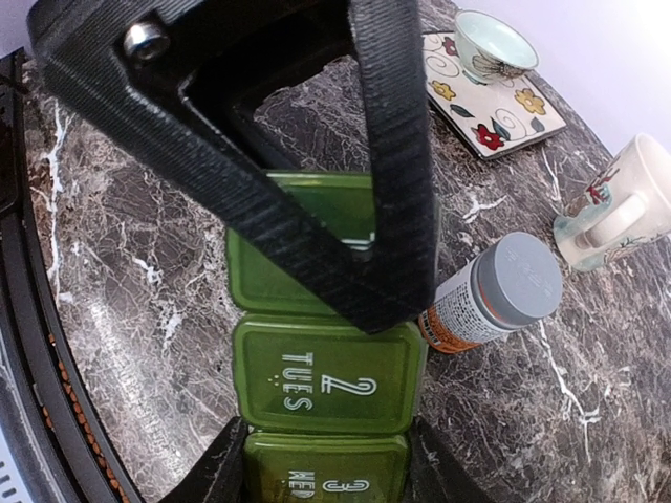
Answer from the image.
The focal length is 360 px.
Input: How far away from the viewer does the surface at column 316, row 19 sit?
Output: The surface at column 316, row 19 lies at roughly 3.2 inches from the camera.
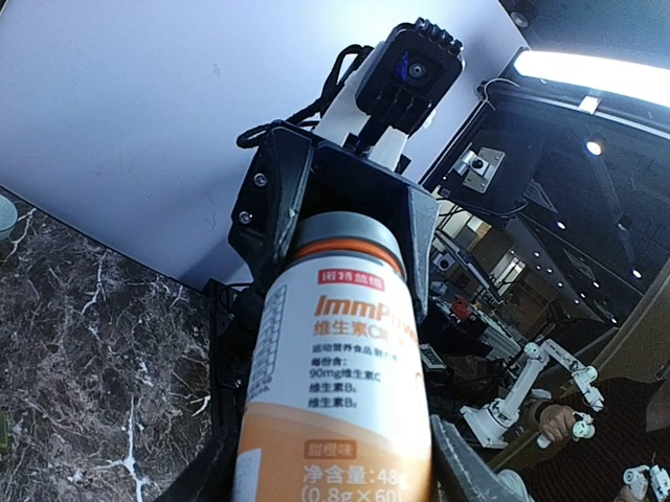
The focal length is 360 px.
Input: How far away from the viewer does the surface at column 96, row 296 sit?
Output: The surface at column 96, row 296 lies at roughly 19.3 inches from the camera.
